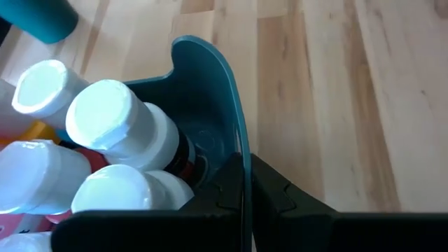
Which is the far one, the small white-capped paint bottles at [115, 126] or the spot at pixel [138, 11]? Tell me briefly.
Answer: The spot at pixel [138, 11] is farther.
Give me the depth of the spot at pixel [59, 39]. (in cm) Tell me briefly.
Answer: It's 21.3 centimeters away.
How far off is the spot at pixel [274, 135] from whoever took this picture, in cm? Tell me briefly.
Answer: 14.9 centimeters, roughly.
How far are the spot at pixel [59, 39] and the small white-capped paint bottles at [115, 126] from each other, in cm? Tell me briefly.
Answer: About 19.7 centimeters.
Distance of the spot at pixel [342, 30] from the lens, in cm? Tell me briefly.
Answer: The spot at pixel [342, 30] sits about 16.5 centimeters away.
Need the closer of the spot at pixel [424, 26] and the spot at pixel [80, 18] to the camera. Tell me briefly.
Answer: That would be the spot at pixel [424, 26].
